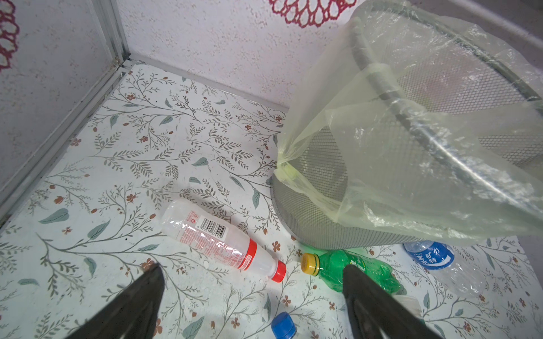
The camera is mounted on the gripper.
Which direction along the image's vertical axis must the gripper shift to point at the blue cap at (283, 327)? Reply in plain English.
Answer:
Move the hand down.
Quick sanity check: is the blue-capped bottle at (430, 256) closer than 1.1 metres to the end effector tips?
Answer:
Yes.
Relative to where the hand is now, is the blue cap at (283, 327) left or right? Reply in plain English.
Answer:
Looks like right.
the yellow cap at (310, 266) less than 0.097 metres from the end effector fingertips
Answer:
No.
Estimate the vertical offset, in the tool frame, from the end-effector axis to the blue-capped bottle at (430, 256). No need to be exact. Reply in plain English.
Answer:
It's 0.22 metres down in the gripper's frame.
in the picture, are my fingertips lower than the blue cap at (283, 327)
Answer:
No.
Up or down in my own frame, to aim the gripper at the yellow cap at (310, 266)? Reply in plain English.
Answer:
It's down in the gripper's frame.
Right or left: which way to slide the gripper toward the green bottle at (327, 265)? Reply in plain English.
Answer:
Looks like right.
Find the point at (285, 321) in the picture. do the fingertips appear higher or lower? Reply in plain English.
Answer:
The fingertips are higher in the picture.
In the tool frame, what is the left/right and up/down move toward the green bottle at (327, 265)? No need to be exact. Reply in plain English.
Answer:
Move 0.11 metres right and 0.19 metres down.
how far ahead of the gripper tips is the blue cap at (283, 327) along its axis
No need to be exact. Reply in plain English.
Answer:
Around 0.07 metres to go.
